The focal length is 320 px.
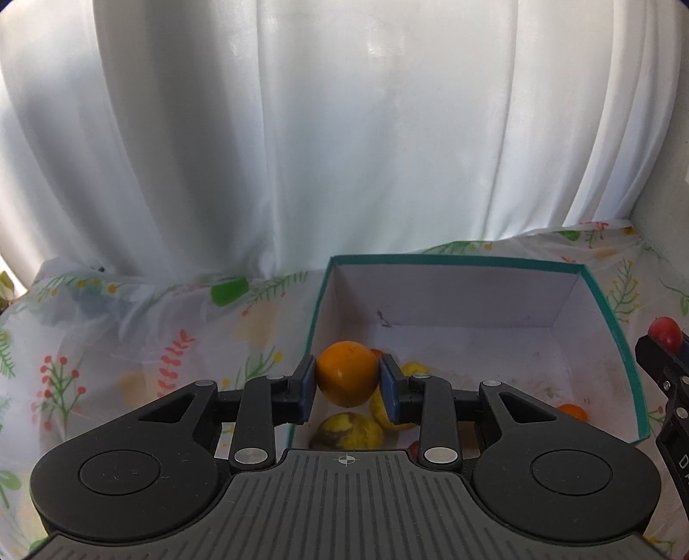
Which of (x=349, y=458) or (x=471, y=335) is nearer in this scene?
(x=349, y=458)

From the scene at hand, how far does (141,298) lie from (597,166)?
0.756 m

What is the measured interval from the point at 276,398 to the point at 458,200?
413 millimetres

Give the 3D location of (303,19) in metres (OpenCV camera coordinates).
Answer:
(-0.039, -0.249, 0.225)

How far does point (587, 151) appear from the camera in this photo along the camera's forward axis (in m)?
0.370

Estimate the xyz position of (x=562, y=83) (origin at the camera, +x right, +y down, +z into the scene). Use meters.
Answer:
(0.292, -0.269, 0.293)

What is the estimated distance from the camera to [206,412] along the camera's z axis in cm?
7.9

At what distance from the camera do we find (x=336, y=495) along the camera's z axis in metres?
0.050

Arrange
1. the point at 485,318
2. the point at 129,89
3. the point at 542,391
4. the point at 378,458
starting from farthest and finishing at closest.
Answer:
the point at 485,318 → the point at 542,391 → the point at 129,89 → the point at 378,458

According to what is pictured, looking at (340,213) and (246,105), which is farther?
(340,213)

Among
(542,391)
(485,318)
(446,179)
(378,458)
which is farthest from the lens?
(446,179)

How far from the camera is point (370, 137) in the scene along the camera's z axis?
34.5 cm

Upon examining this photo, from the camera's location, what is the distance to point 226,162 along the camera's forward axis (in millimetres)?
334

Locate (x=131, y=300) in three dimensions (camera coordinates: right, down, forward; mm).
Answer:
(-312, 25, 396)

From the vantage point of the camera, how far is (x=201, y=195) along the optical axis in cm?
35.0

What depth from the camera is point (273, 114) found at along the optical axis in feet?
0.941

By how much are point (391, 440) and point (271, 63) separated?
37.7cm

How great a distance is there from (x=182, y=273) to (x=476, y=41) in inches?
19.10

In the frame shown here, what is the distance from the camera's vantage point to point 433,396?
89 mm

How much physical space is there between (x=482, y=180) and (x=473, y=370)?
26.0 cm

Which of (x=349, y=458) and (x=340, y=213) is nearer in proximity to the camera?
(x=349, y=458)

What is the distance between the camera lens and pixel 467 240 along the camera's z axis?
0.494 m

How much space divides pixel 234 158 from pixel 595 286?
0.422m
